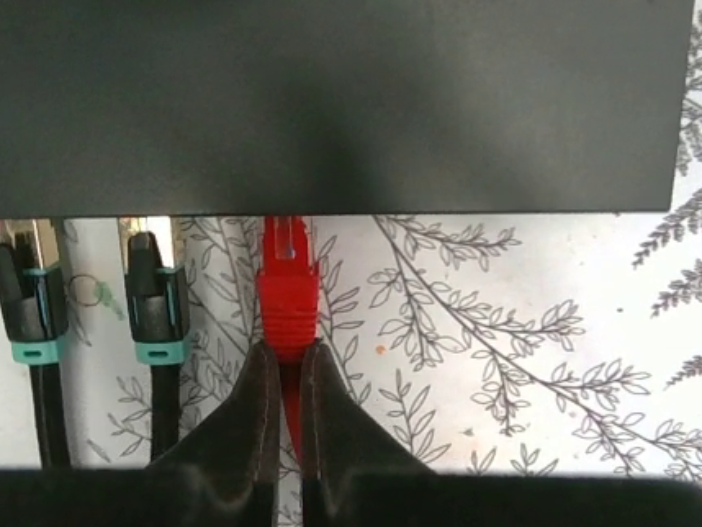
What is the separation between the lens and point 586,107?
117 mm

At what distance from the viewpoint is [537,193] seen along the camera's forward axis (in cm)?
12.1

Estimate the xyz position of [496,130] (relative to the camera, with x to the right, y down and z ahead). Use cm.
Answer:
(2.6, -2.4, 11.8)

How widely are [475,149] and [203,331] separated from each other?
7.6cm

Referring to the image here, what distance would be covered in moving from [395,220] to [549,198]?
1.44 inches

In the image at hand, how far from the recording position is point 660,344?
0.501 feet

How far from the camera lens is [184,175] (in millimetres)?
119

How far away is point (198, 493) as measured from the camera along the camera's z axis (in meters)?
0.038

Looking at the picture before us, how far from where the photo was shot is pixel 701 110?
0.465 ft

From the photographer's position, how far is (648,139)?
0.119 meters

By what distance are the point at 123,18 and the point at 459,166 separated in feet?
0.215

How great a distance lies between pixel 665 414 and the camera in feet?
0.514

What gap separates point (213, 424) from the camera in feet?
0.308

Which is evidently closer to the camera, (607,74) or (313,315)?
(607,74)

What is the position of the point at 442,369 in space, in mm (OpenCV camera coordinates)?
(21, 25, 154)

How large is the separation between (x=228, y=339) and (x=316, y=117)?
0.062 metres

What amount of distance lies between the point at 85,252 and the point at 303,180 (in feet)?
0.204

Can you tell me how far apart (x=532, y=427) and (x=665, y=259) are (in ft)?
0.161

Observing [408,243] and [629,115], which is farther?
[408,243]

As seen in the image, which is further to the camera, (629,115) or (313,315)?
(313,315)

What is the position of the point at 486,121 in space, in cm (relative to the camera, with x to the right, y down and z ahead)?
(2.4, -2.5, 11.7)
